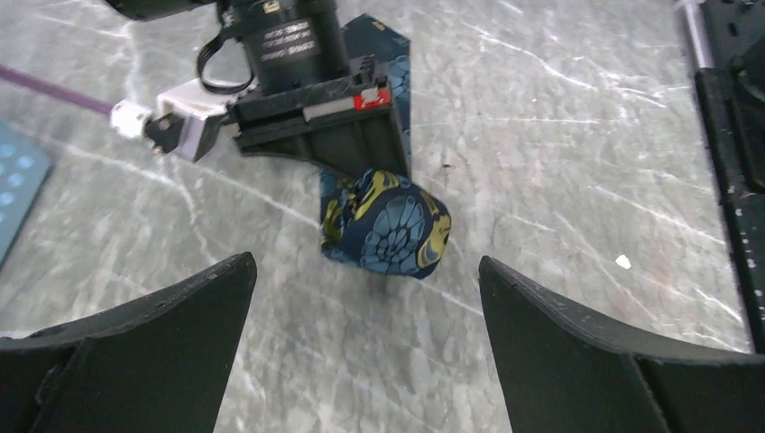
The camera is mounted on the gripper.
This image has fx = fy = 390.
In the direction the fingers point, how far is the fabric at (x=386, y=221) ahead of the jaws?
5.8 cm from the fingertips.

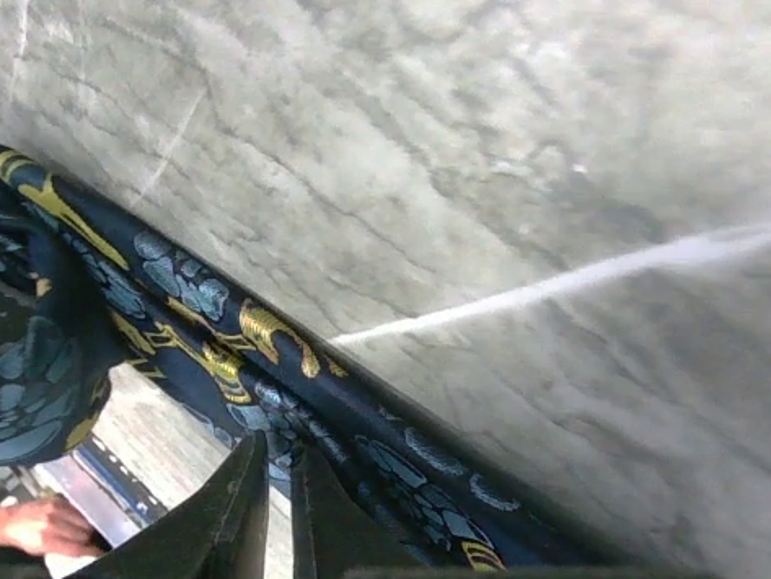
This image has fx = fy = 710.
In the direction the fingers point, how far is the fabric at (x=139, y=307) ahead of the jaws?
2.8 cm from the fingertips.

